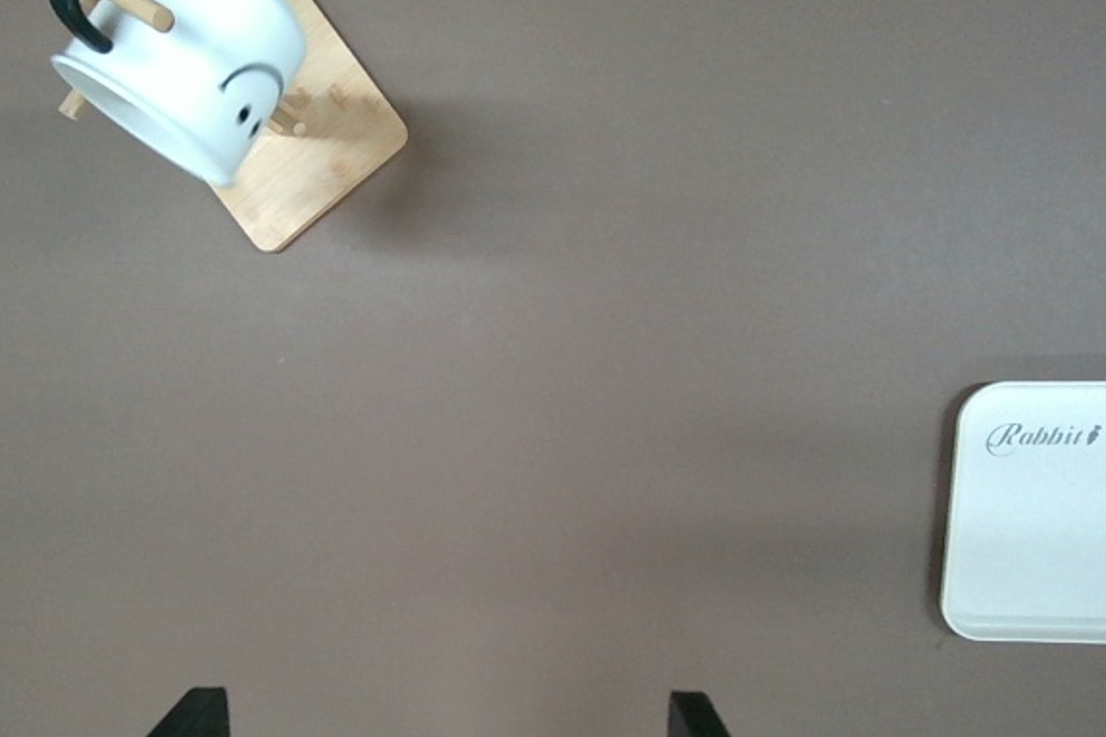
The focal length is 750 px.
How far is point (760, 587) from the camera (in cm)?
64.5
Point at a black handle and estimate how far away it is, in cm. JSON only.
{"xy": [95, 37], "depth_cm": 32.0}
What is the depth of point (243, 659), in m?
0.700
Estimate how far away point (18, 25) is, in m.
0.623
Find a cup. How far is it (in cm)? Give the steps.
Position in the image: (193, 89)
Edges: (68, 82), (289, 82)
Apparent size = 289 - 68 = 221 px
True size ≈ 10.6 cm
Depth = focal length · true size / apparent size = 750 · 10.6 / 221 = 36.0 cm
